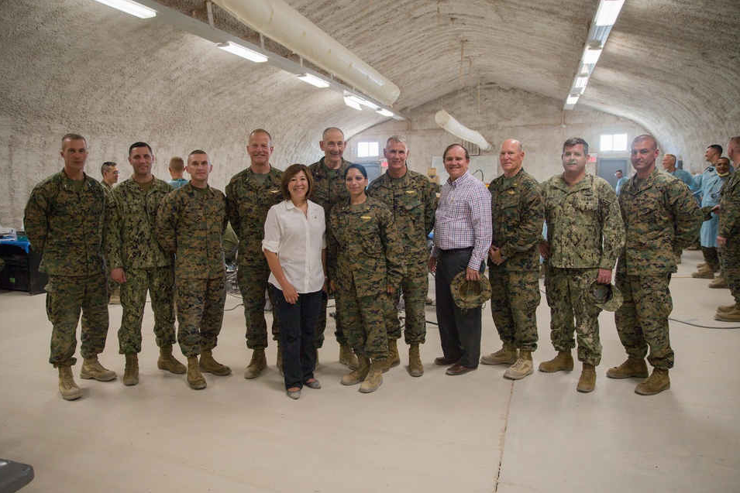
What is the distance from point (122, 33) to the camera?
6310mm

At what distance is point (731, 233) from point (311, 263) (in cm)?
444

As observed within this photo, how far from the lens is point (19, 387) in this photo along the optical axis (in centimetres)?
342

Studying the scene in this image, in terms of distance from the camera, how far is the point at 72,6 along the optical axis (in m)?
5.44

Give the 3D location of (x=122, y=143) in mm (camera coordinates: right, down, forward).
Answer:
(-4259, -1775, 8247)

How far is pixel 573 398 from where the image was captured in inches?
124

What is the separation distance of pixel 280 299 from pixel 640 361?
2584mm

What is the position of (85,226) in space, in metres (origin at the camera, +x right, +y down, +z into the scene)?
(-1.97, -0.14, 3.30)

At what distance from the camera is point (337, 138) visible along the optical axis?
3.53 meters

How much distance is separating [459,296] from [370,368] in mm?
813

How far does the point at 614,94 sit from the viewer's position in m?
11.5

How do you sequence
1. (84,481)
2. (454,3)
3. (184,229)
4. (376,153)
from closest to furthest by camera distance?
(84,481), (184,229), (454,3), (376,153)

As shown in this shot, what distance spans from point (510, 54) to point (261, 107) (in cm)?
562

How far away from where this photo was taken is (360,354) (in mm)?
3511

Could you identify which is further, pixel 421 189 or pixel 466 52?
pixel 466 52

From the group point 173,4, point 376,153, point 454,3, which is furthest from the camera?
point 376,153

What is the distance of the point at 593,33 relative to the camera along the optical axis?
6447mm

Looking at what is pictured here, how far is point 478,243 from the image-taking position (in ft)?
11.2

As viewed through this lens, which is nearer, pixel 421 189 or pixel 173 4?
pixel 421 189

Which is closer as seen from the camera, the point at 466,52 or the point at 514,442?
the point at 514,442

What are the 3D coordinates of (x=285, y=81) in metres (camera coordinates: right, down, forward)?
(-1.77, -3.47, 10.10)

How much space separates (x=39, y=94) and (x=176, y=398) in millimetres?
5591

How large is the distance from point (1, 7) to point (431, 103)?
12.8 metres
